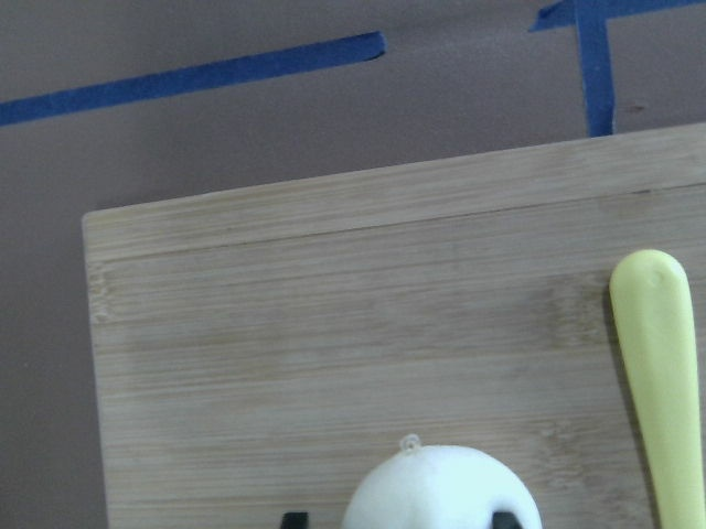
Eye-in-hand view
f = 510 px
So how far is the point at 528,183 from the point at 585,85?
A: 11.5 centimeters B: 4.5 centimeters C: 7.2 centimeters
B
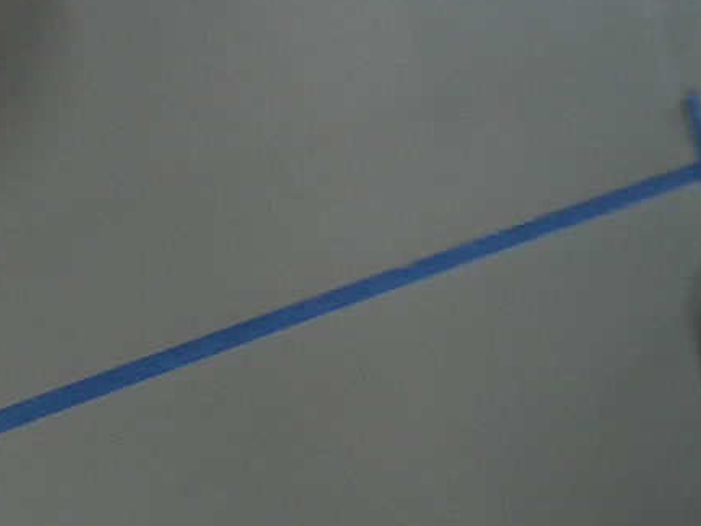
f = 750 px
So how far is the point at 666,369 from the point at 182,392?
A: 49.0 centimeters B: 23.8 centimeters
B
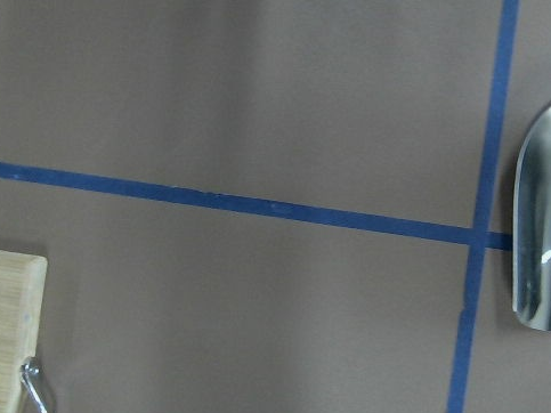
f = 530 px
So how far is the point at 138,299 from the point at 74,310?
A: 3.9 centimeters B: 6.9 centimeters
A
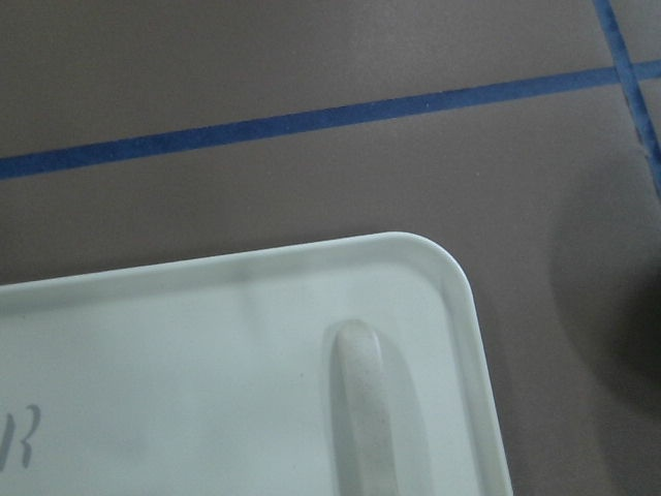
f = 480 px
So how far is the point at 534,318 from the point at 480,396?
A: 2.8 centimeters B: 4.6 centimeters
B
